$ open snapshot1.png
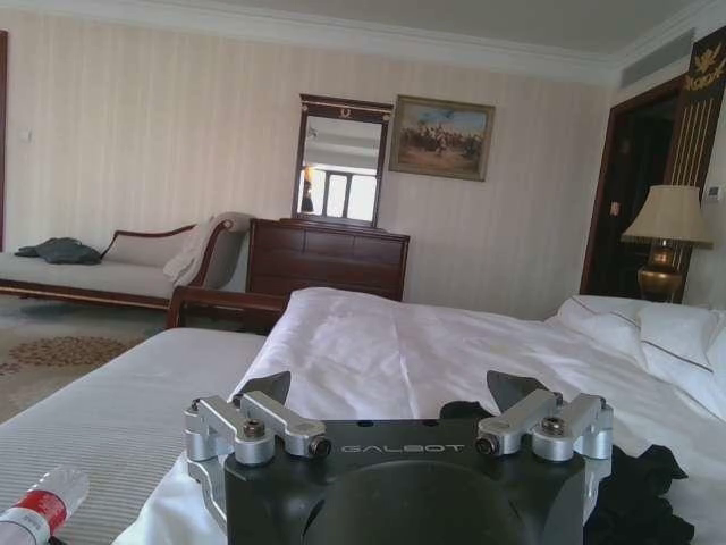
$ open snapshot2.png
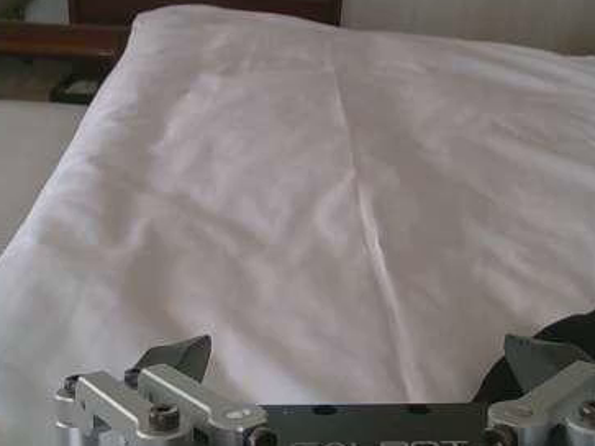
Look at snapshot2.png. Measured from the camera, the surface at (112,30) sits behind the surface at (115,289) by 0.89 m.
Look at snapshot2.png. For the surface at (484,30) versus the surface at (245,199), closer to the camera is the surface at (245,199).
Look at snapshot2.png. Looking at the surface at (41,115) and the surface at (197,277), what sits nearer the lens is the surface at (197,277).
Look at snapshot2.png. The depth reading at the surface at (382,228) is 0.55 m.
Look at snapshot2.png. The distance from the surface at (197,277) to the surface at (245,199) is 0.14 m.
